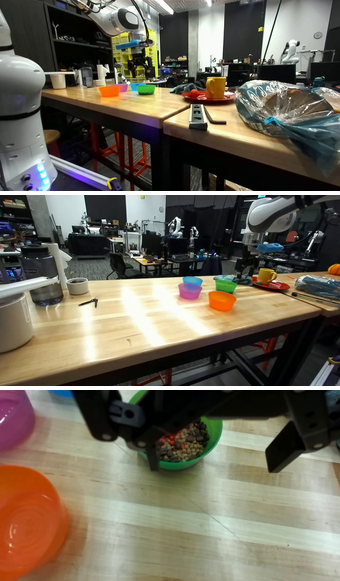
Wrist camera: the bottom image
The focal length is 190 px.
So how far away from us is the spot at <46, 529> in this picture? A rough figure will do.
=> about 10 in
